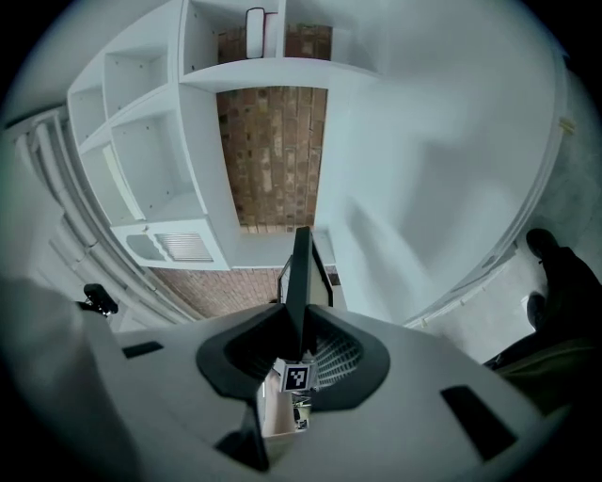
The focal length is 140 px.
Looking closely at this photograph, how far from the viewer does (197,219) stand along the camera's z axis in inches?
17.19

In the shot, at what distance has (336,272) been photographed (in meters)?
1.305

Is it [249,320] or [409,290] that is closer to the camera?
[249,320]

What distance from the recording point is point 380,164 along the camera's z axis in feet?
0.986

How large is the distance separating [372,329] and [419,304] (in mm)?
238

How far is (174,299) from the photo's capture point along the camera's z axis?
1.525 meters

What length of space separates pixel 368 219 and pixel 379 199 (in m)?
0.077

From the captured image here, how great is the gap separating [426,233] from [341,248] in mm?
411

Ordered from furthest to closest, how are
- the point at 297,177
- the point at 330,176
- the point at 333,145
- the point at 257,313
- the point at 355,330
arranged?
1. the point at 297,177
2. the point at 330,176
3. the point at 333,145
4. the point at 257,313
5. the point at 355,330

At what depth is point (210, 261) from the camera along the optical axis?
596 mm

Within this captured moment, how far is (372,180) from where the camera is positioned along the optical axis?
346 millimetres

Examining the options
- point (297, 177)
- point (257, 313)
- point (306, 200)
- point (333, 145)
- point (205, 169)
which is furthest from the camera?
point (306, 200)

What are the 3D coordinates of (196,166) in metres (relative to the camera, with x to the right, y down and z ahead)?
(-0.311, -0.221, 0.353)

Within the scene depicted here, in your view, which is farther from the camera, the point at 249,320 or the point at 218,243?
the point at 218,243

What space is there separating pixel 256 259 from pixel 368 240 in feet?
1.700

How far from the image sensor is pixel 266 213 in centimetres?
82.6

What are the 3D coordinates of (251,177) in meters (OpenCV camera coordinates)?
(-0.236, -0.311, 0.674)

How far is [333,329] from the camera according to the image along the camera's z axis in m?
0.075

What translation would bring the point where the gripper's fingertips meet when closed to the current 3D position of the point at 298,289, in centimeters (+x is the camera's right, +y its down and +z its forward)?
(0.8, -1.2, 0.4)

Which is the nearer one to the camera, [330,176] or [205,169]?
[205,169]

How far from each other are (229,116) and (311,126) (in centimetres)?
37.0

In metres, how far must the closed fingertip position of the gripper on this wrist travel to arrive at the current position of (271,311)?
0.017

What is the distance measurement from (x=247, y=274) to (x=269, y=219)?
65.4 cm

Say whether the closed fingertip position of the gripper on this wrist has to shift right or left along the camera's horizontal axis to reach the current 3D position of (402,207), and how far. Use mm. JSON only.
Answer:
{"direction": "right", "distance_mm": 219}

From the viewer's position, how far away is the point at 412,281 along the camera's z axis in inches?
8.74

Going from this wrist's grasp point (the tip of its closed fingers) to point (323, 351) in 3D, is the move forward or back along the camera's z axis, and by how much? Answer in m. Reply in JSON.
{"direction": "back", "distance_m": 0.023}

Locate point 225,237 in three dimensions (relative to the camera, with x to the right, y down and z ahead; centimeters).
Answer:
(-32.3, -0.3, 59.1)
